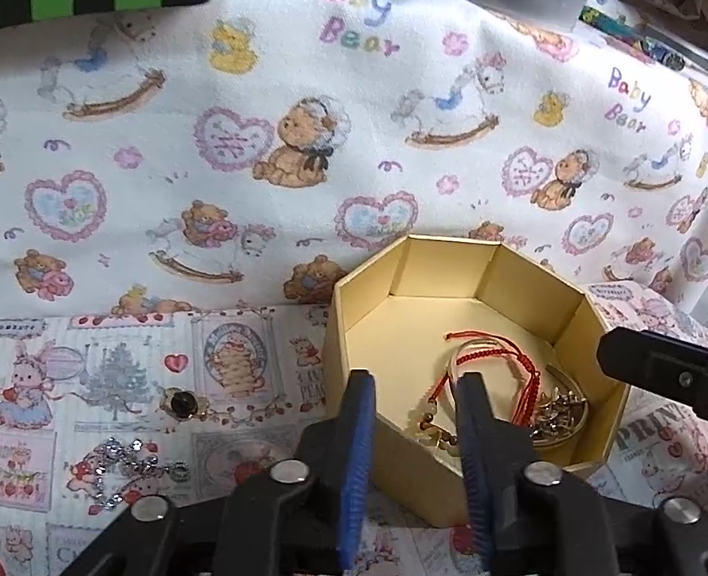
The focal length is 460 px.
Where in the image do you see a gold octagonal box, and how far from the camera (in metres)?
(413, 282), 0.225 metres

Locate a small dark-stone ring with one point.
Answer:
(182, 402)

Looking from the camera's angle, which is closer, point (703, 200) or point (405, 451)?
point (405, 451)

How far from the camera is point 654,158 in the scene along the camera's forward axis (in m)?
0.20

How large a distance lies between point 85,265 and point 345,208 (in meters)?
0.12

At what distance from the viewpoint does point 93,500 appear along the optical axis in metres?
0.14

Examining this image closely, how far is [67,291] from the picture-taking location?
0.607ft

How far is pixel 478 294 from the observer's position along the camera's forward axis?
237 millimetres

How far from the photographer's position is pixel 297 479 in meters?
0.08

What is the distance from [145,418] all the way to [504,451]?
141mm

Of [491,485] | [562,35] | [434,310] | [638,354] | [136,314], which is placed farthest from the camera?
[434,310]

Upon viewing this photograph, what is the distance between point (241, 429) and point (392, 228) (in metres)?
0.11

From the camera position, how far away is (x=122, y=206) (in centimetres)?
16.4

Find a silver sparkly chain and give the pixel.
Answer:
[130,459]

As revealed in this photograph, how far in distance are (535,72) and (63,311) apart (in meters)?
0.23

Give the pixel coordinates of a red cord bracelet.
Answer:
(492, 350)

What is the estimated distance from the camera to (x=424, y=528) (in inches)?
5.87

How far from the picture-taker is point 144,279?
19.3 cm

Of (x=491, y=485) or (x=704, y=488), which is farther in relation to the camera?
(x=704, y=488)

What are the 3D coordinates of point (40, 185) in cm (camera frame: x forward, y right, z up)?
(14.5, -12.2, 3.7)

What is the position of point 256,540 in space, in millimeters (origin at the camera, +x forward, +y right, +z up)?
(65, -16, -40)
